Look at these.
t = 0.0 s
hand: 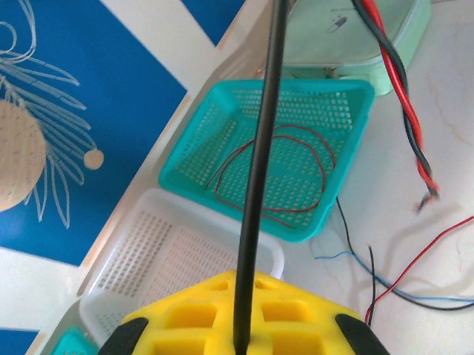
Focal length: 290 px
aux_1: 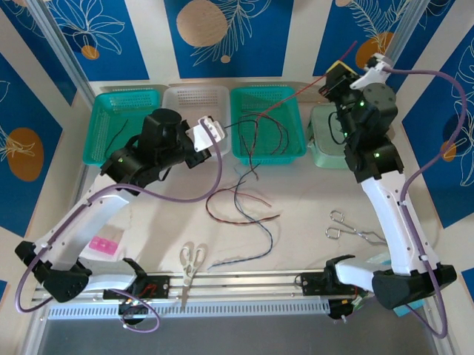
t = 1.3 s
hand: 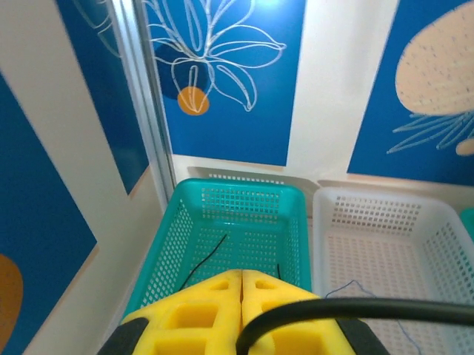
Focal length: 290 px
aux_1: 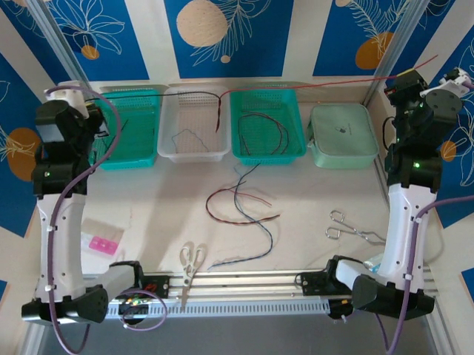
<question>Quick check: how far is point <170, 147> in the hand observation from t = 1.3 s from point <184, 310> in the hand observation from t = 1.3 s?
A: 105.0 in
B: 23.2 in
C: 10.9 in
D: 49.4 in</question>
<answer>B</answer>
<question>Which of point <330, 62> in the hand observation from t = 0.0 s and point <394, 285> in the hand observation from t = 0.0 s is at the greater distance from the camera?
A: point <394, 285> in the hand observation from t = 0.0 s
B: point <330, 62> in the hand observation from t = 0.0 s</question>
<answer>B</answer>
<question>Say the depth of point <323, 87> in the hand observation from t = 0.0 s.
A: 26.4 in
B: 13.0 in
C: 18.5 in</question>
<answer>C</answer>
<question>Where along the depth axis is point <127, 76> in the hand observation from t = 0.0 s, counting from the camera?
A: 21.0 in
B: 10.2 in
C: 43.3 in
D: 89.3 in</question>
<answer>A</answer>
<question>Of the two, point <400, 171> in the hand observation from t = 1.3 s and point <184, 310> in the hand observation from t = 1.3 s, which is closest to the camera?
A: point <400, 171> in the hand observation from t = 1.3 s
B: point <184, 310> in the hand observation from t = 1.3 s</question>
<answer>B</answer>
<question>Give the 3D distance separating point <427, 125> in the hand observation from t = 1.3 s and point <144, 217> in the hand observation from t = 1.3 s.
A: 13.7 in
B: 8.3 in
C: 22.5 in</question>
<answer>C</answer>
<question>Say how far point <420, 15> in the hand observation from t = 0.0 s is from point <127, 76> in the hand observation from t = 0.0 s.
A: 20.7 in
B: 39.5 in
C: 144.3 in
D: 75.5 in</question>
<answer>A</answer>
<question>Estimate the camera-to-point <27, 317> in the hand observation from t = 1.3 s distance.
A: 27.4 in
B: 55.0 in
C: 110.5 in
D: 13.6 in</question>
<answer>D</answer>
